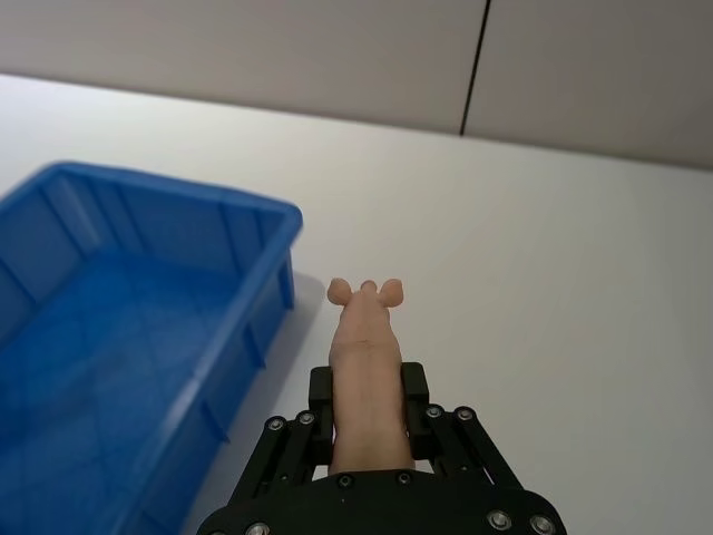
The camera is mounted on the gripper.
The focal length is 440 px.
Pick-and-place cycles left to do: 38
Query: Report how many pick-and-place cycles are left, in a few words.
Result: 38 cycles
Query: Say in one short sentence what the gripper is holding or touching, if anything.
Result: The gripper is holding a pale pink toy pig.
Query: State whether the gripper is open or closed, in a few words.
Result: Closed around an object
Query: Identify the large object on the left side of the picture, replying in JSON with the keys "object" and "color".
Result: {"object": "plastic bin", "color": "blue"}
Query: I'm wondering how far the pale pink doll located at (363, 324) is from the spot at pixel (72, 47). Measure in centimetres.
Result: Around 56.0 centimeters.
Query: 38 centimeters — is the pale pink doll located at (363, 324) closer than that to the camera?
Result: Yep.
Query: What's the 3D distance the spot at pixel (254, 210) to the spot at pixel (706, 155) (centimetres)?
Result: Around 43.9 centimeters.
